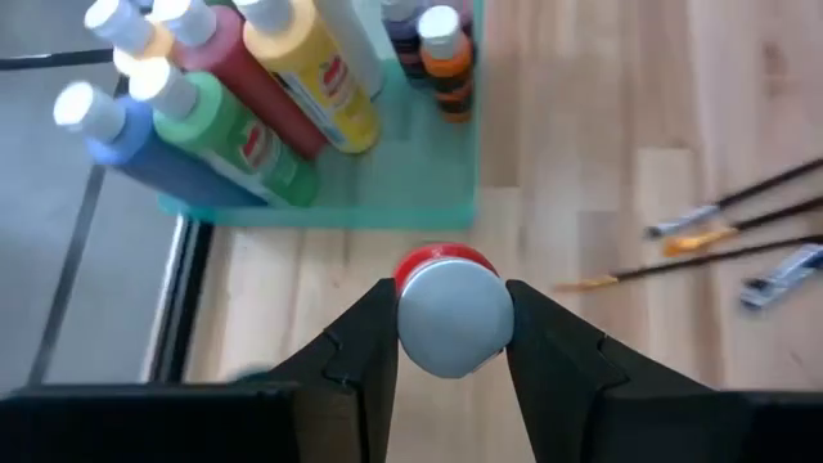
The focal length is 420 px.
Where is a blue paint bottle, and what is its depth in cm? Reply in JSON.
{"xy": [116, 124], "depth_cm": 24.7}
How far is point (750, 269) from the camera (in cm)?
28.0
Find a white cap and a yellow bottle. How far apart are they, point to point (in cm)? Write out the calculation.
White cap: pixel (90, 113), depth ≈ 23.4 cm
Yellow bottle: pixel (287, 37), depth ≈ 24.6 cm
Difference in the image plane ≈ 11.9 cm
Depth difference = 24.6 - 23.4 = 1.2 cm
Straight-line distance = √(difference in the image plane² + depth difference²) = √(11.9² + 1.2²) = 12.0 cm
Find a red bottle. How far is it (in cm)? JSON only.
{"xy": [203, 26], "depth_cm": 24.9}
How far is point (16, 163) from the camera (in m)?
1.731
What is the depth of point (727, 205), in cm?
29.3
